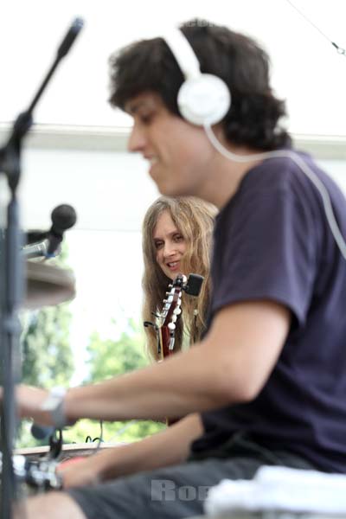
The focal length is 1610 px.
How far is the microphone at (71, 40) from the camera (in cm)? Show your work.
Edge pixels: (81, 18), (58, 58)
True size across the line of sight ≈ 5.0 cm
Size in the image = sqrt((81 - 58)^2 + (58 - 18)^2) = 46 px
Distance from the camera = focal length * true size / size in the image = 1610 * 5.0 / 46 = 175.0 cm
